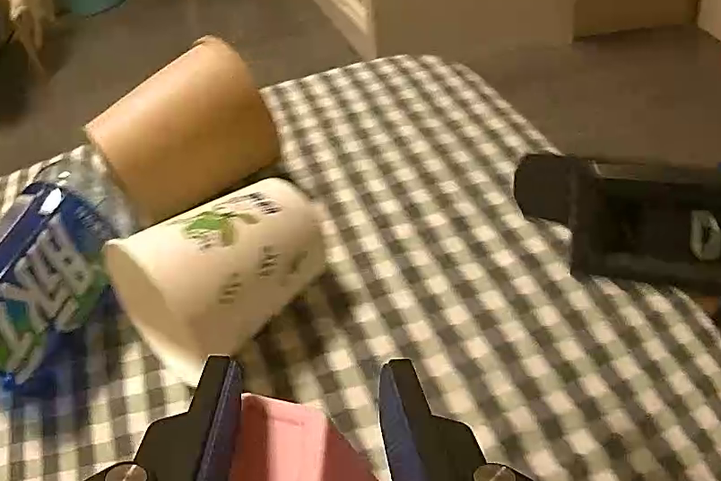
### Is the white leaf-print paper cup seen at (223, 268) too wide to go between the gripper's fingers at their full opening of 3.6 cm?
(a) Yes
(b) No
a

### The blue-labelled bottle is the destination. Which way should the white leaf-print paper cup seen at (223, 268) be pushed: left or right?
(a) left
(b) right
a

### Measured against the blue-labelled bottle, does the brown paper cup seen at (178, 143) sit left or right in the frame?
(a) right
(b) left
a

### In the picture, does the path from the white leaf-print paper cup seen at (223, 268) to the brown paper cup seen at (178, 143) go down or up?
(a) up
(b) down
a

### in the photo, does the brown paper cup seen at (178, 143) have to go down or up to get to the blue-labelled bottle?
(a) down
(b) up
a

